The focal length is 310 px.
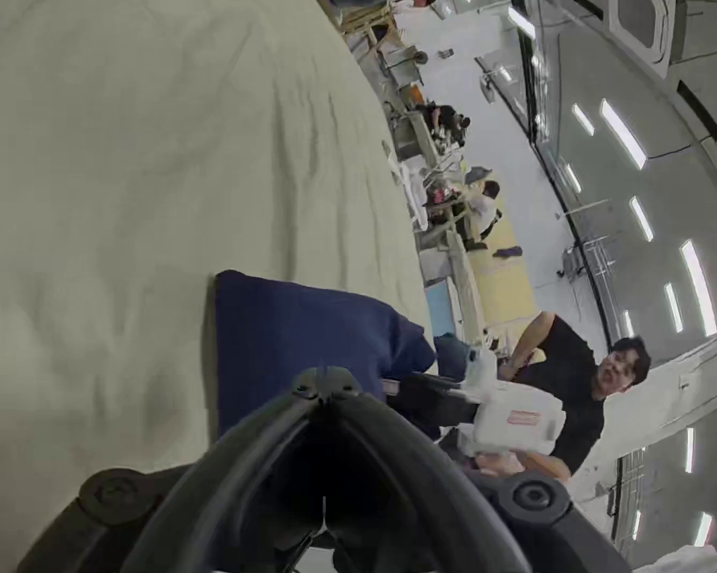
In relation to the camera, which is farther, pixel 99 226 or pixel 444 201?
pixel 444 201

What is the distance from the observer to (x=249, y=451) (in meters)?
0.068

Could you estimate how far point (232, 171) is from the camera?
0.213 m

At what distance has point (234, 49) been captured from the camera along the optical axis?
0.764 feet

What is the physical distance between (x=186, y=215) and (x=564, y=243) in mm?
8700

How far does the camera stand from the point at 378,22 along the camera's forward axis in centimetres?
224.0

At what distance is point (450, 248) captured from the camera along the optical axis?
3123 millimetres

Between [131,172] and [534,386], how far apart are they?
4.310 ft

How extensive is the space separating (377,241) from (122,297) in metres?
0.427

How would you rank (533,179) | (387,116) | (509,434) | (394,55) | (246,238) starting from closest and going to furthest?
(246,238)
(509,434)
(387,116)
(394,55)
(533,179)

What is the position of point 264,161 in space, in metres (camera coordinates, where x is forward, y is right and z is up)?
(0.254, -0.086, 0.114)

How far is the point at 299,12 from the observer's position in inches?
17.93

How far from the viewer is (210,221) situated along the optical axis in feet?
0.611

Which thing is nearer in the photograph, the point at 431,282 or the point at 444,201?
the point at 431,282

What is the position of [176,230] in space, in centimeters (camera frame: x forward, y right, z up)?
(15.8, -10.9, 3.1)

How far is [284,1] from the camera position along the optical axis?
0.394m

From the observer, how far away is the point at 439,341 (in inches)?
41.55

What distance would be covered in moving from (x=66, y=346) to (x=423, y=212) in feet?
4.269

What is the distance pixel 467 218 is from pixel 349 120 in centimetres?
325.8

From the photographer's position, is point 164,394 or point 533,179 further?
point 533,179

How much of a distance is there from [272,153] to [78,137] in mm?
192

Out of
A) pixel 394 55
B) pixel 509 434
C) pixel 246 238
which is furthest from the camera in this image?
pixel 394 55

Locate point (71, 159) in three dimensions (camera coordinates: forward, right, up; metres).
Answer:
(0.096, -0.143, 0.058)
